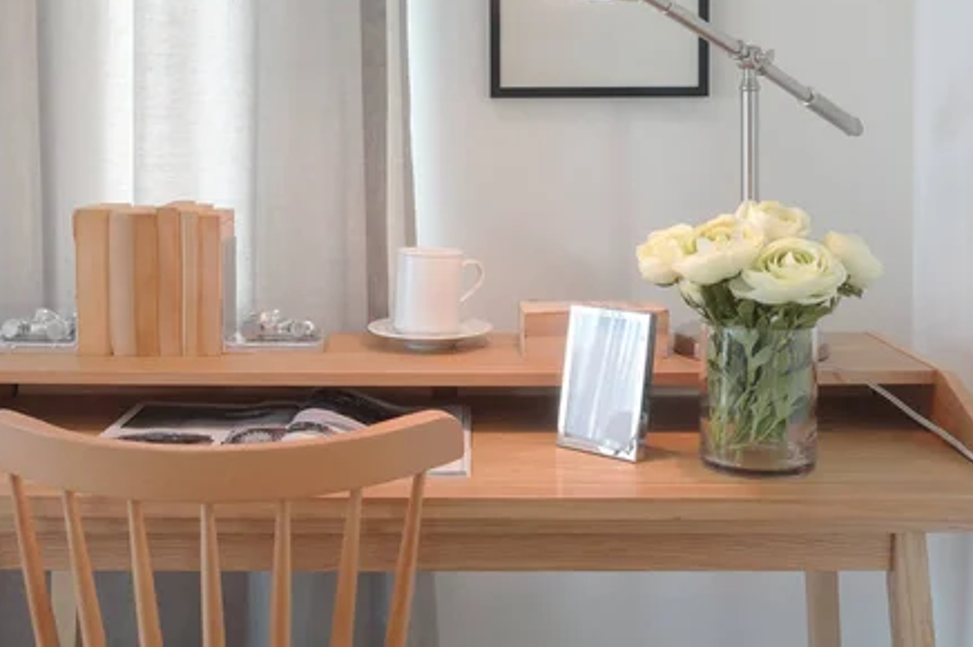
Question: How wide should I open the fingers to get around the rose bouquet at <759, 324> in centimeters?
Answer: 23 centimetres

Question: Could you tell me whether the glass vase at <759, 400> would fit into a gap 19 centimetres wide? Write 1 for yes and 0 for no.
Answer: 1

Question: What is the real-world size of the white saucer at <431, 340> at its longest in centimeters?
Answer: 14 centimetres

